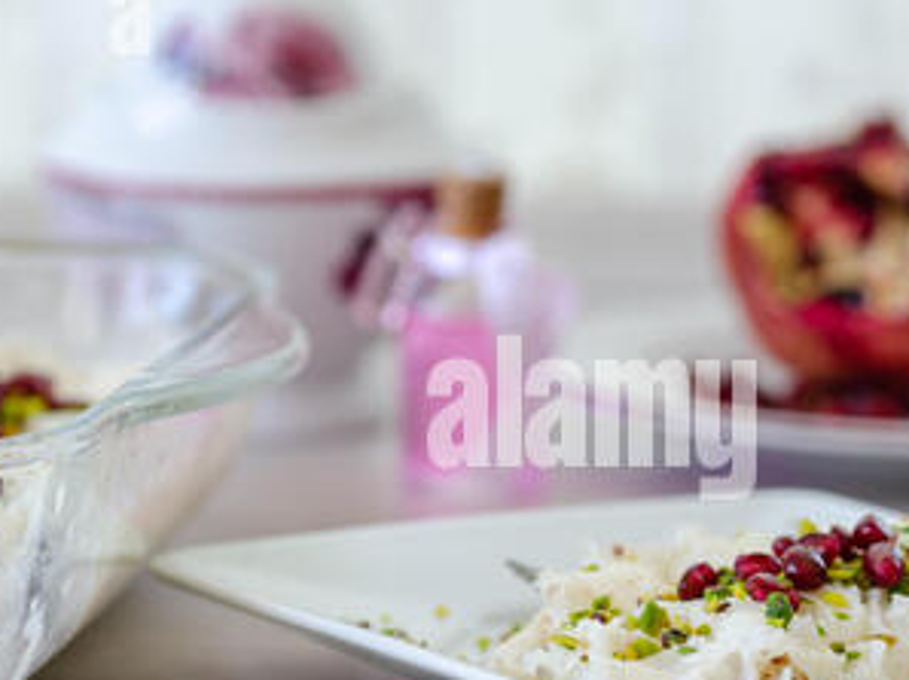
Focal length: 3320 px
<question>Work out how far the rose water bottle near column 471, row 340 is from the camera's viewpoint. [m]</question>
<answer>0.829 metres.</answer>
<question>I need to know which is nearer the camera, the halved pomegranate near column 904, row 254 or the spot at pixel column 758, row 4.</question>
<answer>The halved pomegranate near column 904, row 254.</answer>
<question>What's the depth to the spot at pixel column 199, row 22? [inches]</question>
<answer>34.1 inches.</answer>
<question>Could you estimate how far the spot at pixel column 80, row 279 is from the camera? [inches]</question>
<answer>31.7 inches.</answer>
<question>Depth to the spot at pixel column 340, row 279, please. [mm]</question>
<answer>868 millimetres.</answer>
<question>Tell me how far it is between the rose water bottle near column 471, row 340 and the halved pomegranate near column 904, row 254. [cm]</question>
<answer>12.6 centimetres.</answer>
